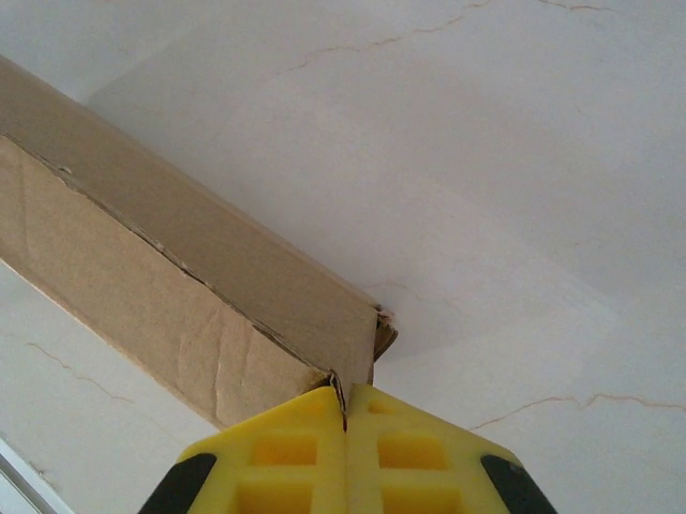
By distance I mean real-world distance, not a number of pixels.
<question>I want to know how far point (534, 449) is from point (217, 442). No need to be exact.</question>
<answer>0.25 meters</answer>
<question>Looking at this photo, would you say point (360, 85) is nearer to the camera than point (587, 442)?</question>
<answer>Nope</answer>
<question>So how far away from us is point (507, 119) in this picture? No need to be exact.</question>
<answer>0.27 meters</answer>
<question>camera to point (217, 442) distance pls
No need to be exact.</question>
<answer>0.07 meters</answer>
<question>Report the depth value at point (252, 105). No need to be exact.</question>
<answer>0.30 meters</answer>
